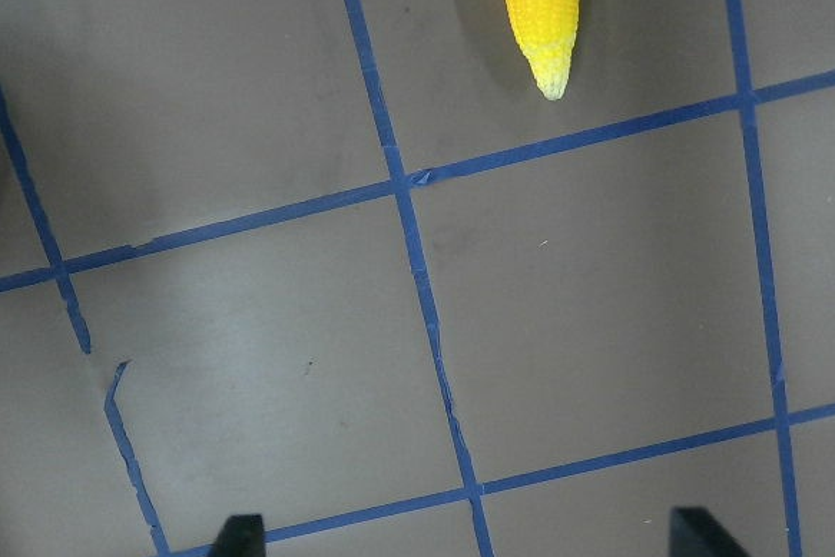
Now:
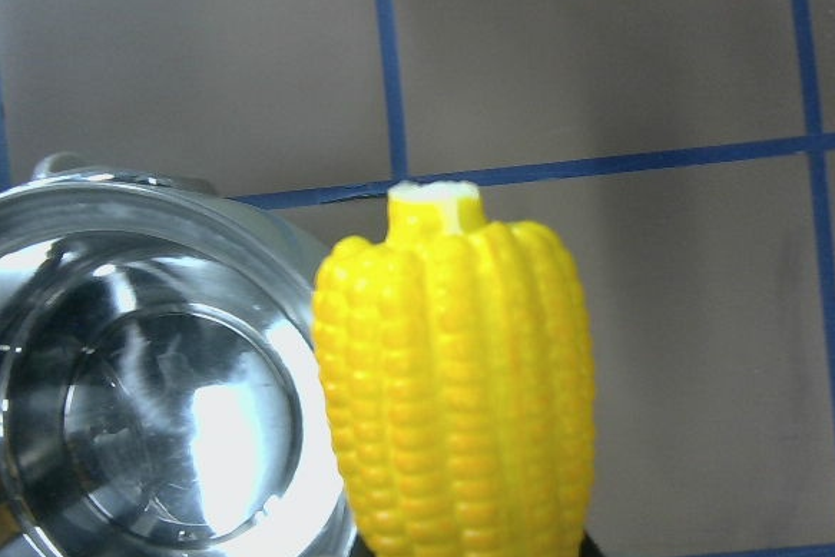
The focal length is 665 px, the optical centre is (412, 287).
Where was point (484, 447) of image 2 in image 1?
out of view
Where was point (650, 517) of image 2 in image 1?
[218, 187]
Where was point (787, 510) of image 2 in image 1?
[332, 163]
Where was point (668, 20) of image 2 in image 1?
out of view
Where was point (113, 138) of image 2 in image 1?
out of view
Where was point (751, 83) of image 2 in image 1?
out of view
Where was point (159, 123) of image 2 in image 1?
out of view
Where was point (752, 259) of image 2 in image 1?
out of view
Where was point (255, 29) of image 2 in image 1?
out of view
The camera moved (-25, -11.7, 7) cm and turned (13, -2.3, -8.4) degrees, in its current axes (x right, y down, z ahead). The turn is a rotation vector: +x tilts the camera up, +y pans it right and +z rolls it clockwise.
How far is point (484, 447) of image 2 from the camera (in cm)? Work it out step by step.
Same point in image 1: out of view, so can't triangulate
Estimated depth ≈ 11.4 cm
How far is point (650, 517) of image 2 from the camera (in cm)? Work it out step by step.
Same point in image 1: (218, 187)
Lens distortion: small
With the camera's turn undone = (218, 187) rotated by (-13, 2.3, 8.4) degrees = (254, 314)
Shift in x = 254 − 650 = -396 px
Pixels from centre = 254 − 412 = -158 px
Depth = (focal length × move right − pixels from centre × move ahead) ÷ shift = (665 × (-25) − (-158) × 7) ÷ (-396) = (-16625 − (-1106)) ÷ (-396) = -15519 ÷ (-396) = 39.2 cm
